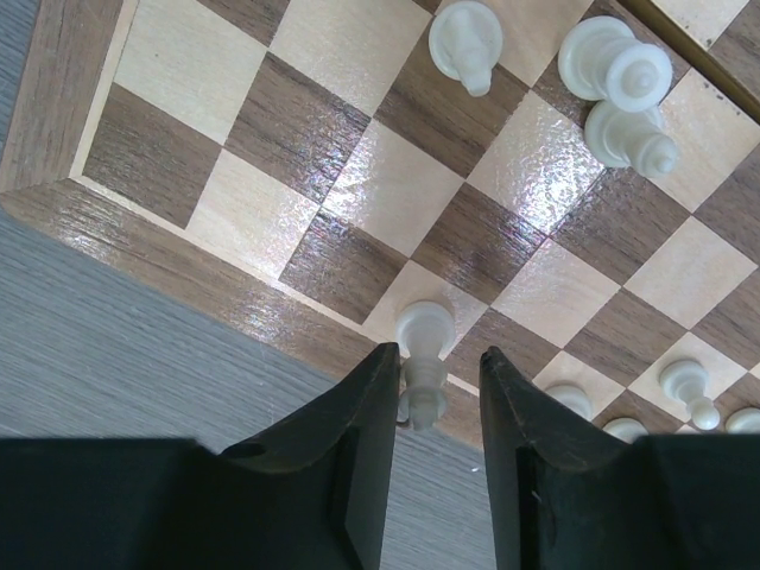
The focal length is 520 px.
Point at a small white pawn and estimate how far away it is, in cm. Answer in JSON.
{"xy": [684, 374], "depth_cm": 17.5}
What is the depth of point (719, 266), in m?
0.159
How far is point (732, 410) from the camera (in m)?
0.189
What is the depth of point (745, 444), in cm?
3.3
